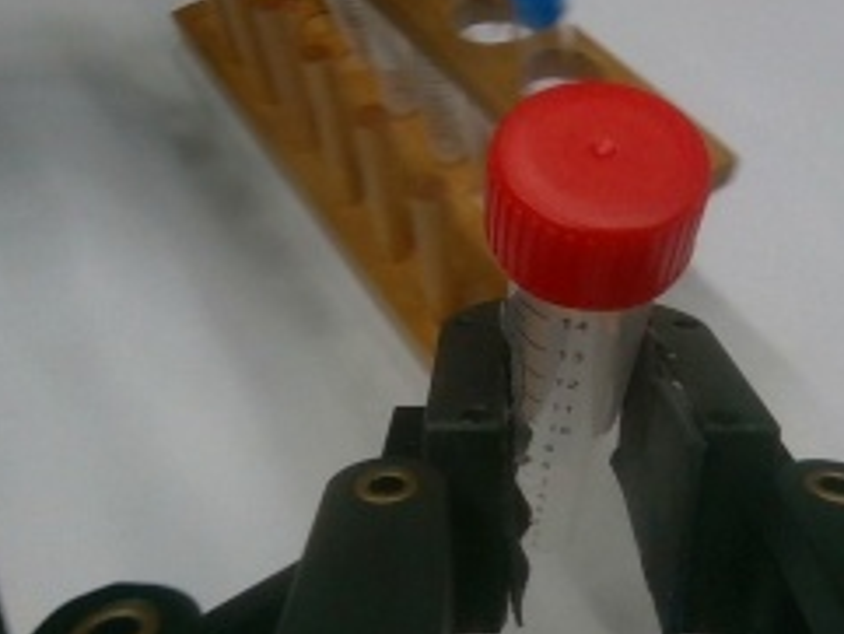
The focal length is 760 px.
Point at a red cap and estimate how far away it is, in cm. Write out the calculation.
Location: (600, 162)
Edges: (598, 85), (598, 309)
Span in the image = 309 - 85 = 224 px
Real span ≈ 1.8 cm
Depth = focal length * real span / span in the image = 760 * 1.8 / 224 = 6.1 cm
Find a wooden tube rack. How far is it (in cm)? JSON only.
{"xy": [264, 22], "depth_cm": 22.7}
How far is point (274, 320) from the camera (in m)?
0.250
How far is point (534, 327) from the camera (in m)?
0.078
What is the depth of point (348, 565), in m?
0.061
